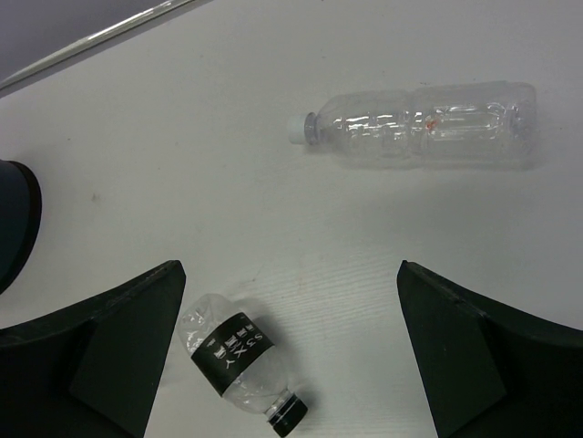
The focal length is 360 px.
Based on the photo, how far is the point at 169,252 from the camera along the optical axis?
0.420 metres

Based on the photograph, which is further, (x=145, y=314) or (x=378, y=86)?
(x=378, y=86)

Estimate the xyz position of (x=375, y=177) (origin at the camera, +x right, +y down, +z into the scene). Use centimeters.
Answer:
(8.6, -3.9, 35.4)

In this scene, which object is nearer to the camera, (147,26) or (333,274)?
(333,274)

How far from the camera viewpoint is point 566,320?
27.0 centimetres

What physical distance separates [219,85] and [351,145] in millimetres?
203

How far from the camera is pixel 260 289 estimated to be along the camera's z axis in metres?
0.366

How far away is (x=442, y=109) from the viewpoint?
0.343 metres

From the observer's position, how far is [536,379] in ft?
0.207

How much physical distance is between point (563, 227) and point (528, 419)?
28.3 centimetres

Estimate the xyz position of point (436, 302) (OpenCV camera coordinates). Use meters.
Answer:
(0.044, 0.025, 0.107)

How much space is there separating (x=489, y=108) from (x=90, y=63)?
58.2 centimetres

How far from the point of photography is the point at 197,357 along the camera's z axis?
1.002 ft

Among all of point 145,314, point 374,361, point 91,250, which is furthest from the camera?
point 91,250

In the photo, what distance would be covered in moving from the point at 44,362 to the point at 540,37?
1.423 feet

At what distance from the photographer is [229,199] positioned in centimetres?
40.9

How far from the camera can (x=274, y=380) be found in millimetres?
306
